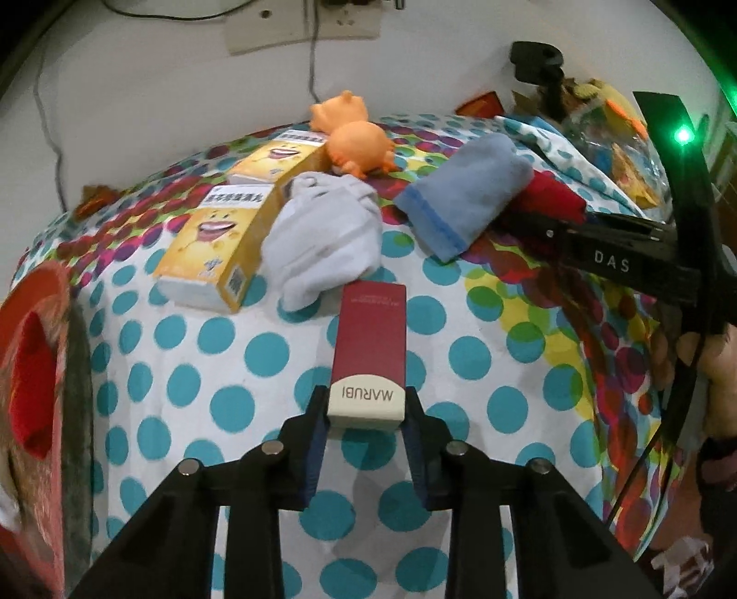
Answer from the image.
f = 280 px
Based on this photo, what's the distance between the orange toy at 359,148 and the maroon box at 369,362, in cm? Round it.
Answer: 17 centimeters
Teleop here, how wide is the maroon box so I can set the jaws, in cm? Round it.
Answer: 3 centimeters
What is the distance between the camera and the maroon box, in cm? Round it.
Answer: 11 centimeters
